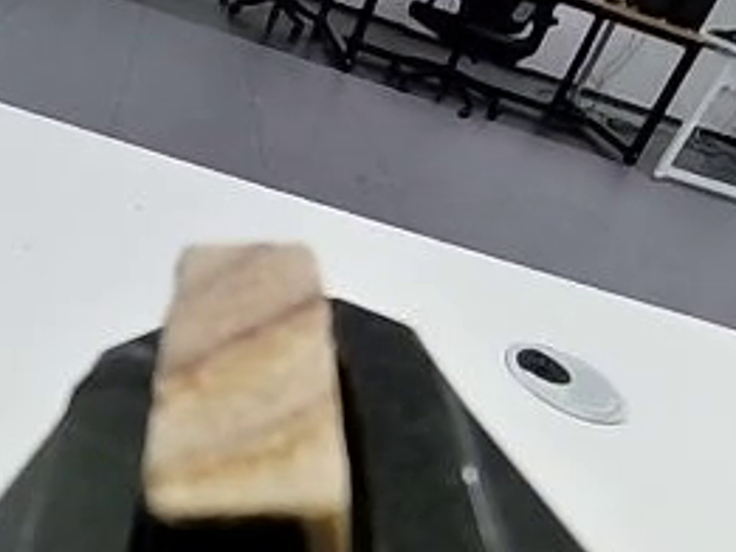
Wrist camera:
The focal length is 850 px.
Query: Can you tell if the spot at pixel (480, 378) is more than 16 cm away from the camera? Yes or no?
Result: Yes
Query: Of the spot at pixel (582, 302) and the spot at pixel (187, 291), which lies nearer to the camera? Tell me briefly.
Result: The spot at pixel (187, 291), by the look of it.
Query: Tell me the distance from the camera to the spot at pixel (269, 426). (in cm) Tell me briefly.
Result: Approximately 6.4 cm.
